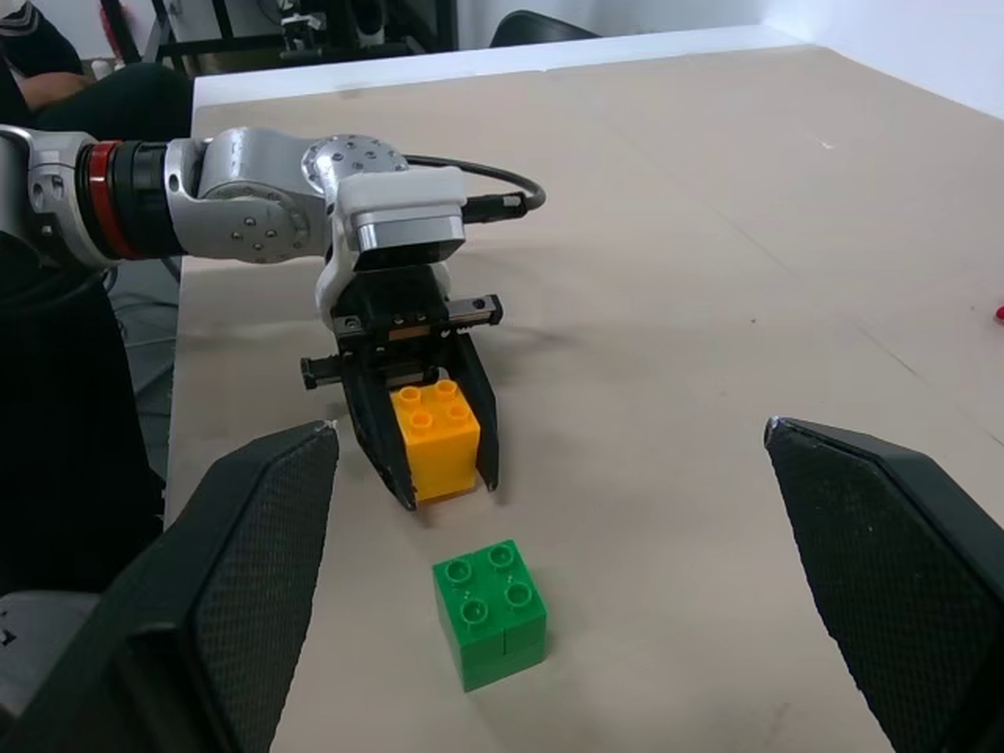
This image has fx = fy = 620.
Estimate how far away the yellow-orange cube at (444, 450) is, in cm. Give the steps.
Real span ≈ 4.8 cm
Opposite edges: (428, 386), (455, 492)
Span in pixels = √((455 − 428)² + (492 − 386)²) = 109 px
Depth = focal length × real span ÷ span in pixels = 620 × 4.8 ÷ 109 = 27.3 cm
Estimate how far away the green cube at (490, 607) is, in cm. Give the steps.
Real span ≈ 4.3 cm
Opposite edges: (471, 553), (513, 671)
Span in pixels = √((513 − 471)² + (671 − 553)²) = 125 px
Depth = focal length × real span ÷ span in pixels = 620 × 4.3 ÷ 125 = 21.3 cm
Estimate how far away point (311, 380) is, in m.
0.287
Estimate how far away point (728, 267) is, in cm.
40.2
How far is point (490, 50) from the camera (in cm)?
77.6
